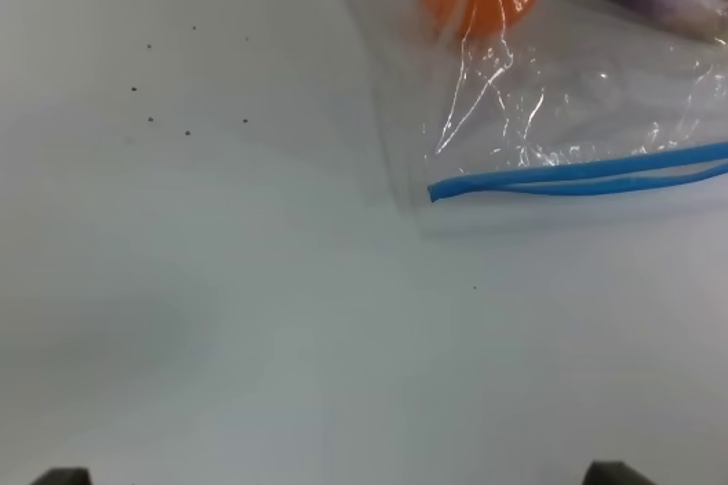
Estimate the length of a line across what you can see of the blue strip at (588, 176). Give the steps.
Actual size ≈ 1.8 cm
Edges: (587, 162), (591, 195)
Apparent size = √((591 - 587)² + (195 - 162)²) = 33 px
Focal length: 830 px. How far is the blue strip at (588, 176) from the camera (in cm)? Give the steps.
Distance = focal length × actual size / apparent size = 830 × 1.8 / 33 = 45.3 cm
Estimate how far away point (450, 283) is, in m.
0.416
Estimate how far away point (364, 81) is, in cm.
48.7
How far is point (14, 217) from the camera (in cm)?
43.3
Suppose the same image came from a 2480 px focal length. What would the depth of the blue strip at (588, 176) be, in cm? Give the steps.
Distance = focal length × actual size / apparent size = 2480 × 1.8 / 33 = 135.3 cm
